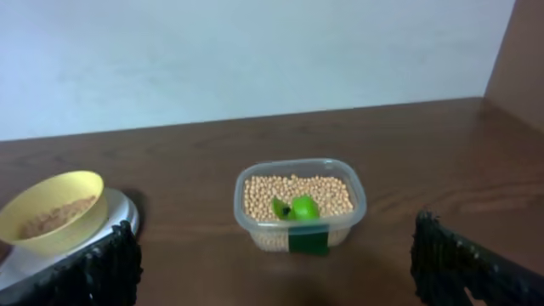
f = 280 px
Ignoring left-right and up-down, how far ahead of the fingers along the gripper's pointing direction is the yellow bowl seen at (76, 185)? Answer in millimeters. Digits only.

264

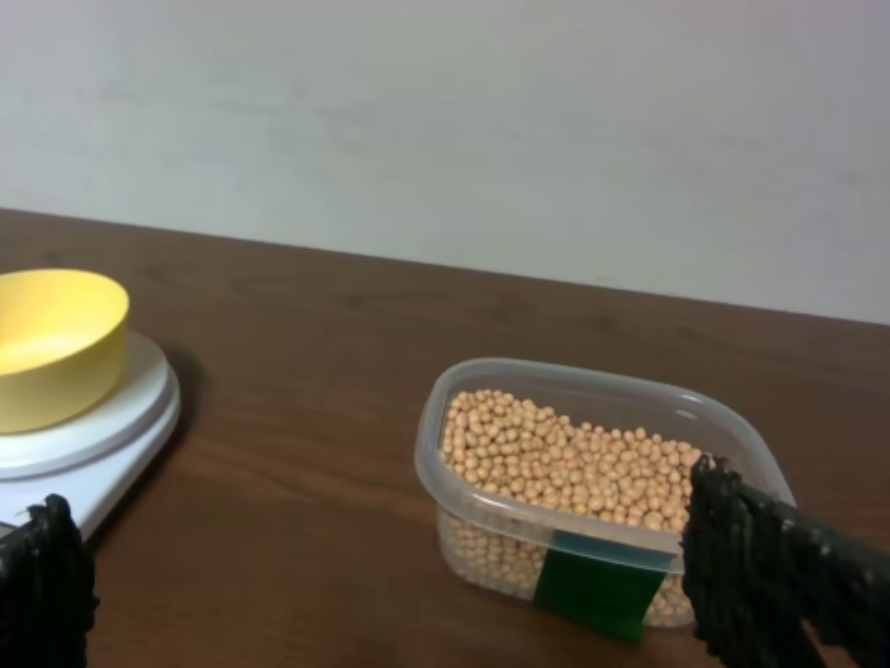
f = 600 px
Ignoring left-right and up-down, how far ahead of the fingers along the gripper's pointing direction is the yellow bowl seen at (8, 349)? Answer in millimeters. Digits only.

262

